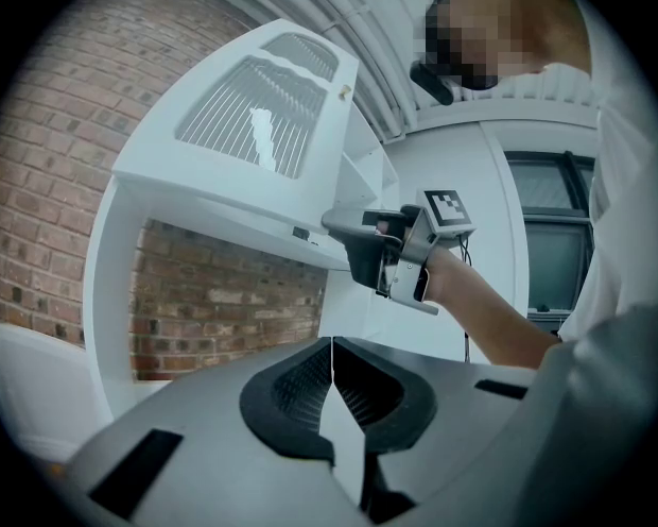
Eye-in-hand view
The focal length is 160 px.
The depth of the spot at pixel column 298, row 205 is 0.205 metres.
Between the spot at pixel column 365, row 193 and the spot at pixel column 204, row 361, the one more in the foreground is the spot at pixel column 204, row 361.
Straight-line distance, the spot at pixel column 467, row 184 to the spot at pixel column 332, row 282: 1.250 metres.
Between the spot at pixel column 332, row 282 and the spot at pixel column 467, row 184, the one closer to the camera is the spot at pixel column 332, row 282.
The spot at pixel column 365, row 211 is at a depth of 0.190 metres.
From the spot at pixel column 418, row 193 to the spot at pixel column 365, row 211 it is 0.070 metres.
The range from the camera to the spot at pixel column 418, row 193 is 0.171 metres.
